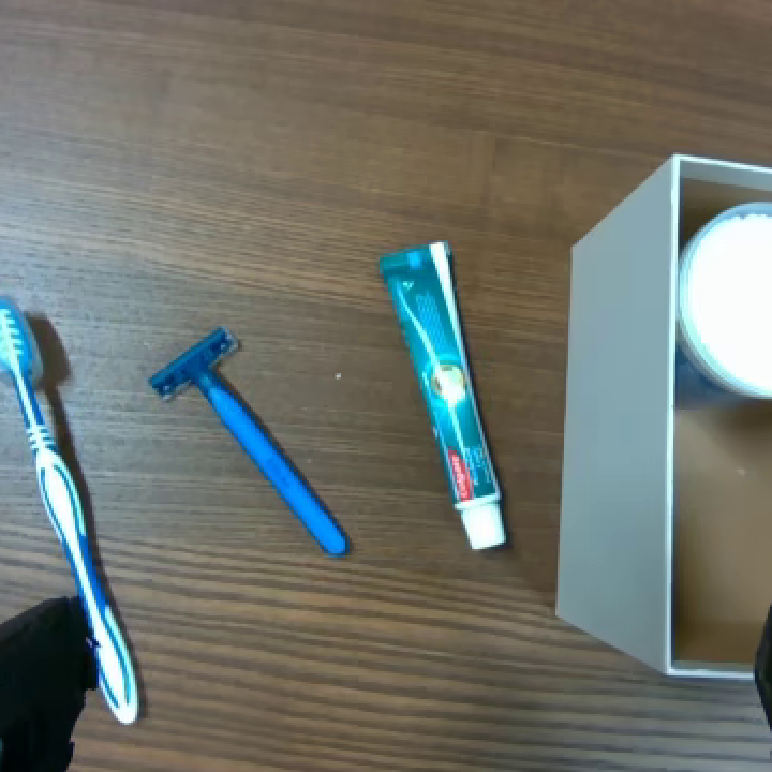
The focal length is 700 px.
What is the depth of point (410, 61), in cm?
35.7
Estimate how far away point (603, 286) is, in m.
0.312
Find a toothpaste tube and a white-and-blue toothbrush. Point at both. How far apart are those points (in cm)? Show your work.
Toothpaste tube: at (414, 269), depth ≈ 33.1 cm
White-and-blue toothbrush: at (5, 333), depth ≈ 28.4 cm
Difference in the image plane ≈ 17.1 cm
Depth difference = 33.1 - 28.4 = 4.7 cm
Straight-line distance = √(difference in the image plane² + depth difference²) = √(17.1² + 4.7²) = 17.7 cm
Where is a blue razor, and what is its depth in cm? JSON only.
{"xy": [191, 372], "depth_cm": 30.4}
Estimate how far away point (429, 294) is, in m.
0.327
